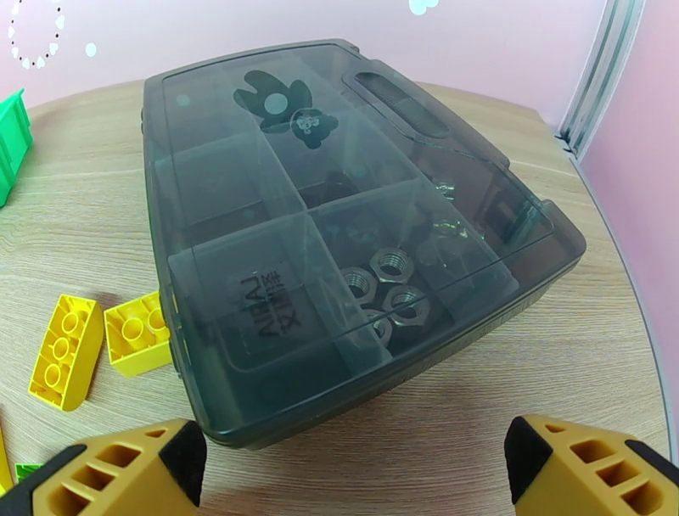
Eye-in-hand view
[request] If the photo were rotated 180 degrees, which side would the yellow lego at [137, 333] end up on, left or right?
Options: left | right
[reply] right
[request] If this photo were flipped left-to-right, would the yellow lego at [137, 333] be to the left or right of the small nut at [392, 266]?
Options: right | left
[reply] right
